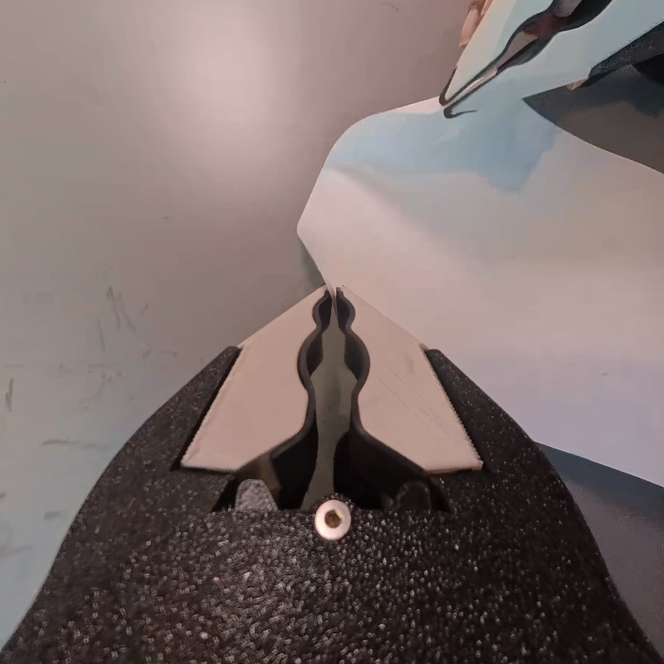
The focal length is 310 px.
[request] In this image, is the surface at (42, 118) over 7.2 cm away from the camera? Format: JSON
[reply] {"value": true}
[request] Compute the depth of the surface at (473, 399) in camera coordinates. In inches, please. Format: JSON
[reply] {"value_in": 3.1}
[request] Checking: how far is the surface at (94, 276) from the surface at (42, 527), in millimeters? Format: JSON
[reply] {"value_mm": 115}
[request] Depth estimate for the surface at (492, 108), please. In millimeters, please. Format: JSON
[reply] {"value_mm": 213}
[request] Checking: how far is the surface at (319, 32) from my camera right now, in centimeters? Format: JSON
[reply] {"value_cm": 20.6}
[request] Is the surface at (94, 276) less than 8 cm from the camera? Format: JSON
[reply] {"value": false}
